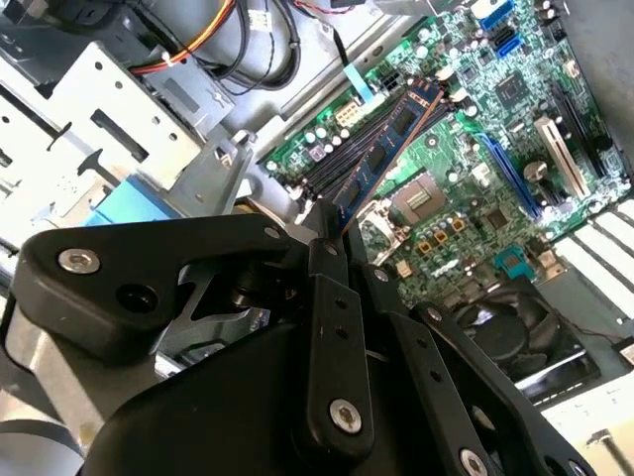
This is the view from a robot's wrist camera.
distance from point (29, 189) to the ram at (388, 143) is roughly 17.8 centimetres
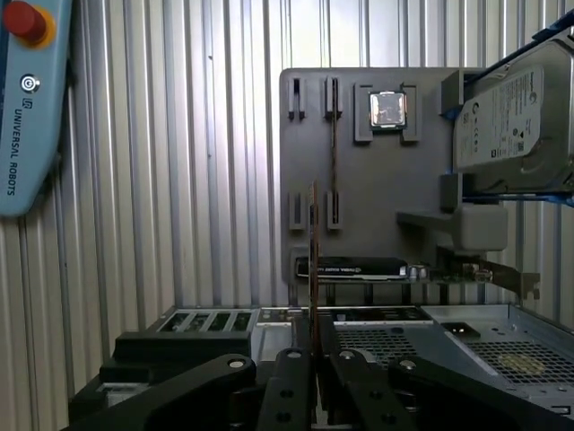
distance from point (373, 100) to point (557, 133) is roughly 15.8 centimetres
